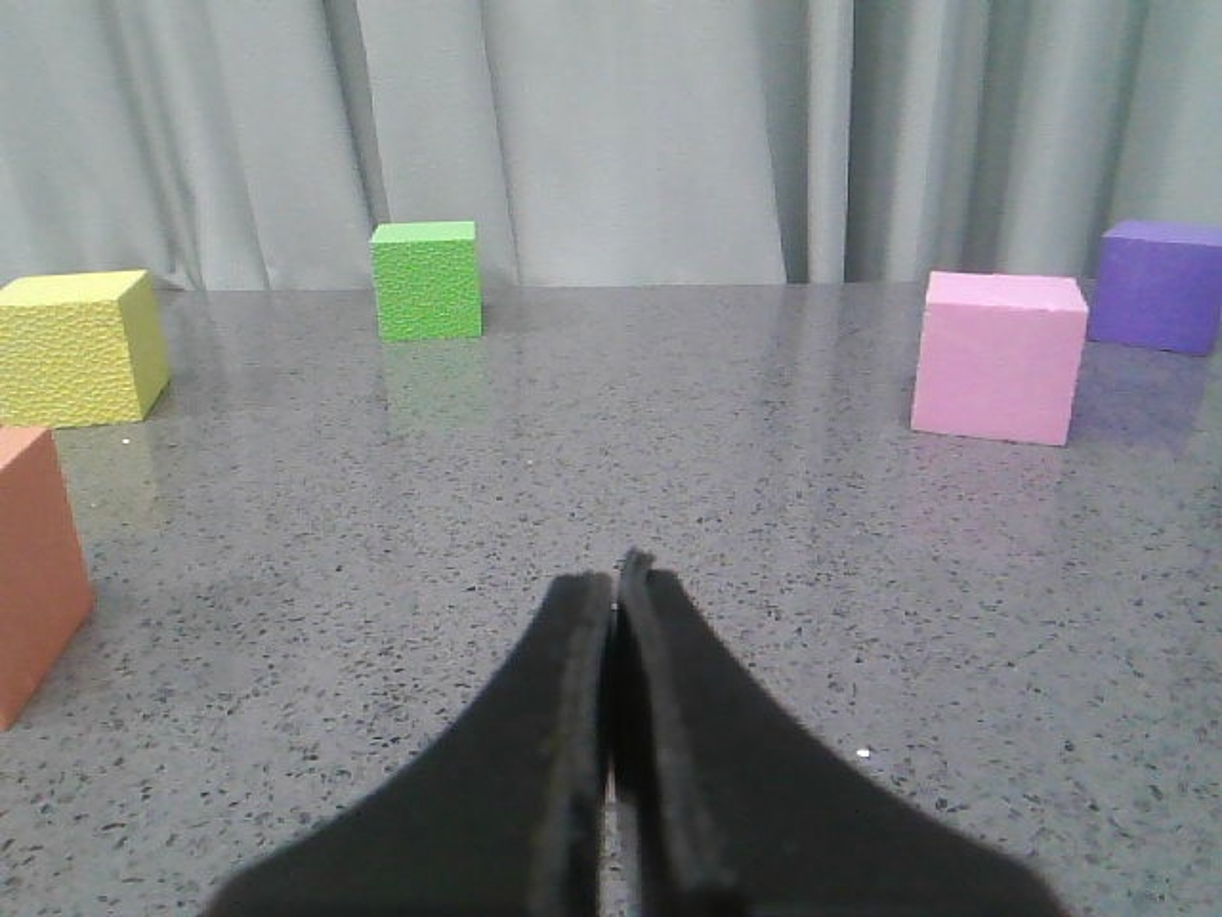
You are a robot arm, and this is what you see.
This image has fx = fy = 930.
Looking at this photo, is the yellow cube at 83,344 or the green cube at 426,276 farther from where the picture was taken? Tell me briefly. The green cube lies farther out.
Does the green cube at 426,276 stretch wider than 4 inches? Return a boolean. false
